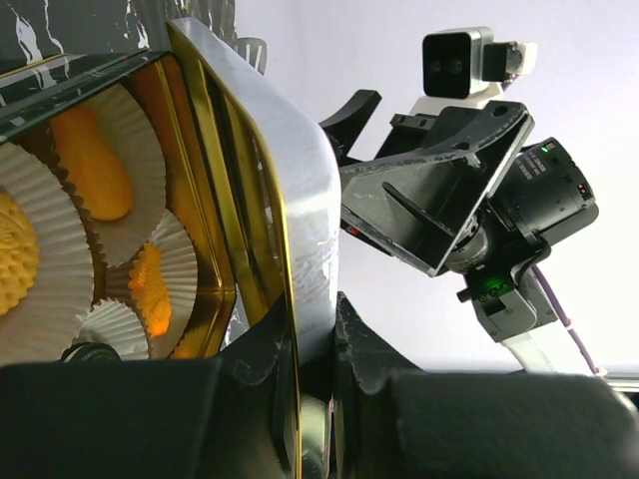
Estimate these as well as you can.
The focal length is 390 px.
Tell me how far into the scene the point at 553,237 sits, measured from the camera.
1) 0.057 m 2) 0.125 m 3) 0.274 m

3)

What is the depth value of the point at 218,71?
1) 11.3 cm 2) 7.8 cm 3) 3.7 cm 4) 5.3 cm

1)

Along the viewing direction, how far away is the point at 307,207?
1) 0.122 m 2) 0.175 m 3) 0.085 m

3)

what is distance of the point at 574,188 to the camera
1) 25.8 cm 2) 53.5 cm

1)

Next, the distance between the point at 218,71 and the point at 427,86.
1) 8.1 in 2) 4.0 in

1)

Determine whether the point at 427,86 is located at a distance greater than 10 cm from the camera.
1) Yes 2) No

1)

